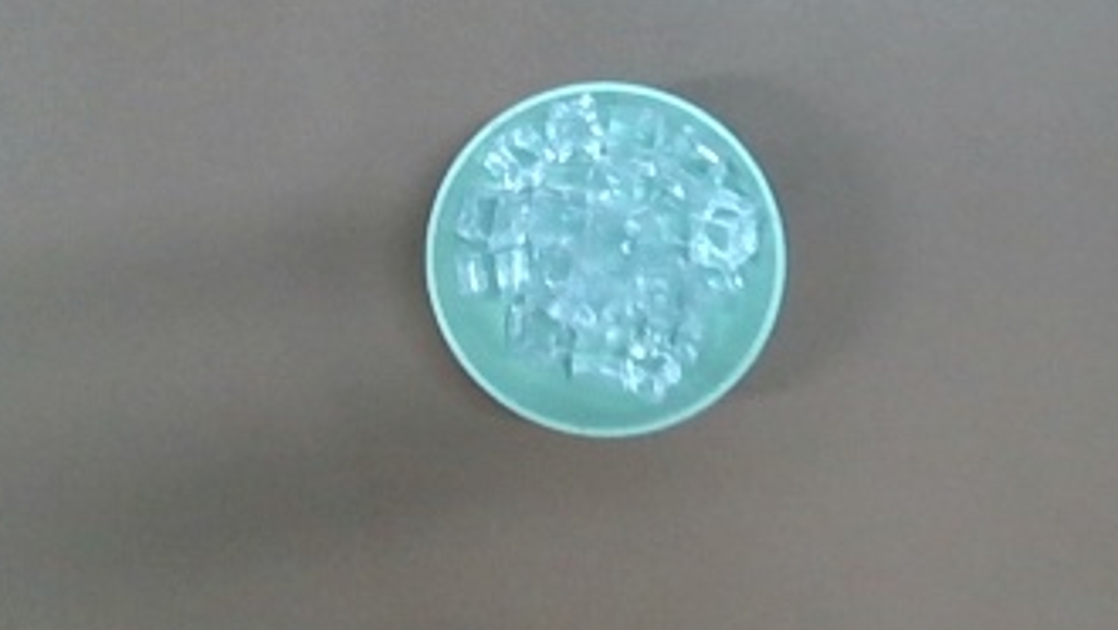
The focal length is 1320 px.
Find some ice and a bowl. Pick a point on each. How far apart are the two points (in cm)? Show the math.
Ice: pixel (604, 248), depth: about 50.8 cm
Bowl: pixel (486, 350), depth: about 50.5 cm
Offset across the image: about 6.0 cm
Depth offset = 50.8 - 50.5 = 0.3 cm
Distance = sqrt(offset across the image^2 + depth offset^2) = sqrt(6.0^2 + 0.3^2) = 6.0 cm
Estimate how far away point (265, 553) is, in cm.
56.2
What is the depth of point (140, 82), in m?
0.53
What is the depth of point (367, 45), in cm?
52.7
